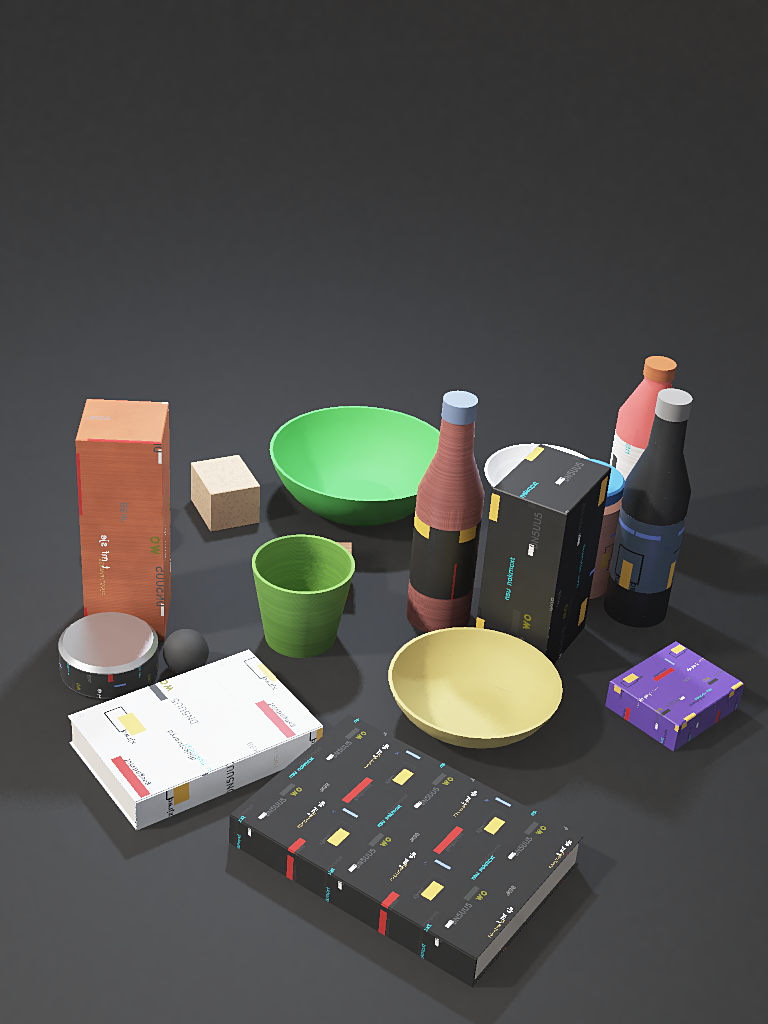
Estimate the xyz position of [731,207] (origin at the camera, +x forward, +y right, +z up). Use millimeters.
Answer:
(2383, 538, 472)

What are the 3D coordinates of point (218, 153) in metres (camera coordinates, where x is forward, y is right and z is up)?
(2.436, -0.262, 0.568)

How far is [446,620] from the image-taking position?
4.627ft

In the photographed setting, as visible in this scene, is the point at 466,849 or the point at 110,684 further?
the point at 110,684

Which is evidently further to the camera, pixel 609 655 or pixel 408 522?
pixel 408 522

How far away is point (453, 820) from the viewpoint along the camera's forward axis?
117.5 centimetres

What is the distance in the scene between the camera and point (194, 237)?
215.0 centimetres

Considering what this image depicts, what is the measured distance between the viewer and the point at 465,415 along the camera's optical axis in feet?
4.301

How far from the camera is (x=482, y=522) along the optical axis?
158.3 cm

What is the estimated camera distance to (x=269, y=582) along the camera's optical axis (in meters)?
1.394

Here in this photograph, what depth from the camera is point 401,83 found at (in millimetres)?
2800

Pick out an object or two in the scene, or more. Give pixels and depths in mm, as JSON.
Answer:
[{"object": "bottle", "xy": [447, 524], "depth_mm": 1353}, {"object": "can", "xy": [108, 655], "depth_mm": 1306}]

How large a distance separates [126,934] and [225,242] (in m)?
1.245

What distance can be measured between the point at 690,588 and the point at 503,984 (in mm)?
542

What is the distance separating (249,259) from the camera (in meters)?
2.100

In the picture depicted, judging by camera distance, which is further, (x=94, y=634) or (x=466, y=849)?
(x=94, y=634)

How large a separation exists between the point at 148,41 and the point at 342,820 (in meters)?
2.121

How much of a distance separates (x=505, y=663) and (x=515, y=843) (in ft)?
0.755
